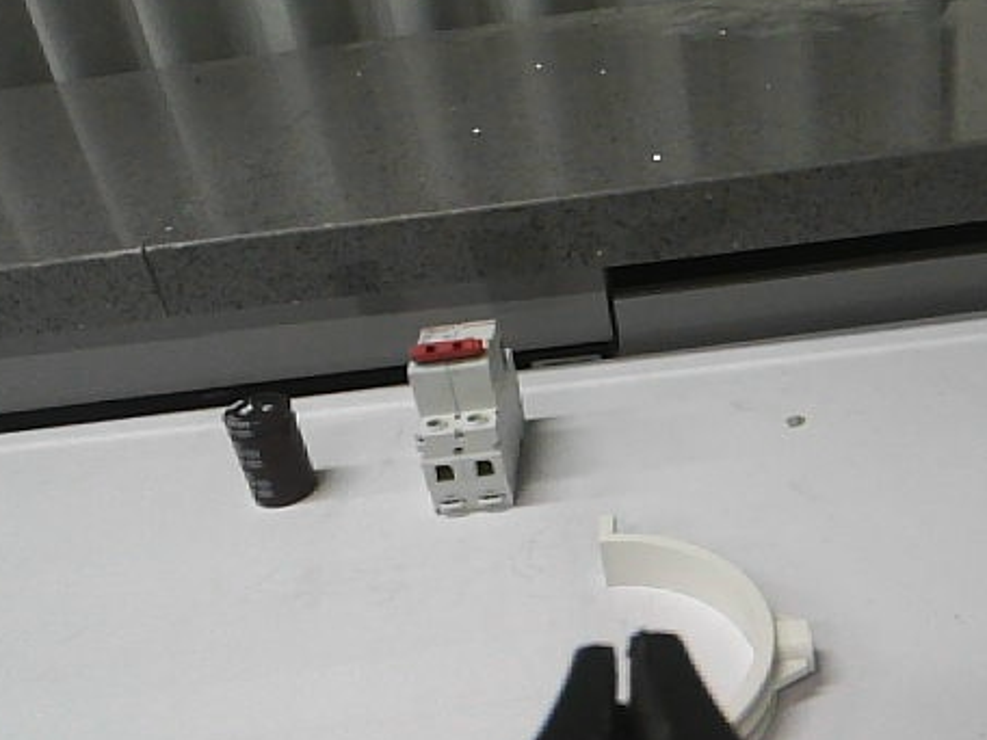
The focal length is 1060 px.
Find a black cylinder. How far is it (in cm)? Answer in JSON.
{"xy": [269, 453], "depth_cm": 48.4}
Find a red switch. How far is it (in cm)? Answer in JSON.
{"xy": [466, 418], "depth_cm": 45.7}
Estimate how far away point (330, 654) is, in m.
0.401
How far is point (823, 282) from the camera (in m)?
0.570
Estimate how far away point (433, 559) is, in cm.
44.5
